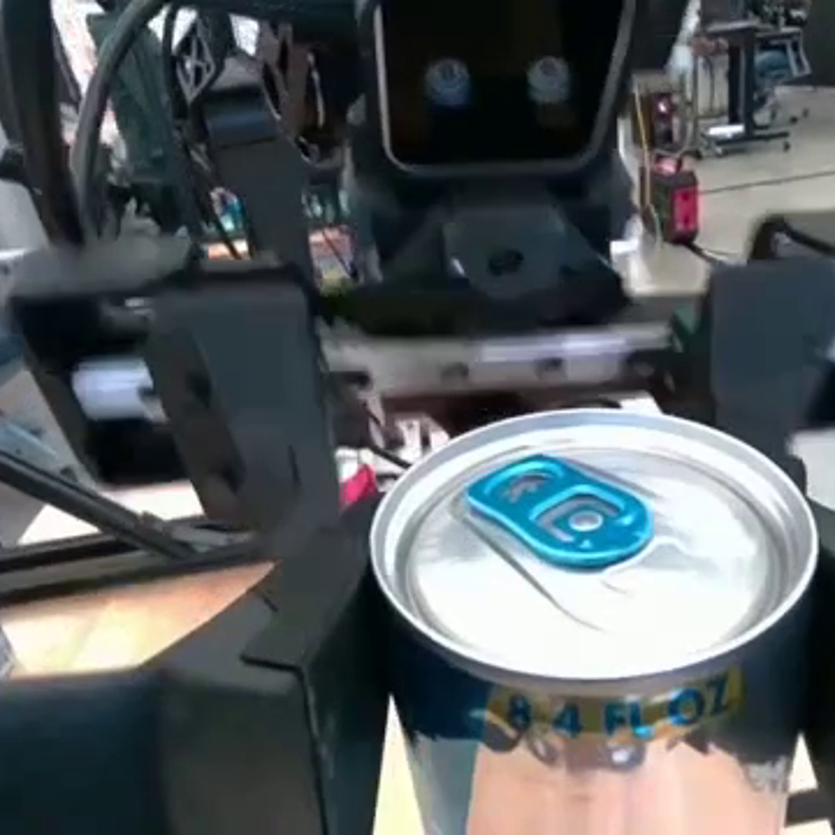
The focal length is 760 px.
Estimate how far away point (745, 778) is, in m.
0.083
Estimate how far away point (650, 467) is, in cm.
10.1
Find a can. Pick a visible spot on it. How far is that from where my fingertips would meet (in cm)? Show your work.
Where the fingertips would meet: at (578, 544), depth ≈ 10.9 cm
Can: at (594, 543), depth ≈ 8.6 cm
Ahead = object depth - fingertip depth = 8.6 - 10.9 = -2.3 cm
Right of the fingertips ≈ 0.0 cm
Down from the fingertips ≈ -0.4 cm
Total distance = √(ahead² + right² + down²) = √((-2.3)² + 0.0² + (-0.4)²) = 2.3 cm
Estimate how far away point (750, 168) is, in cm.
506.0
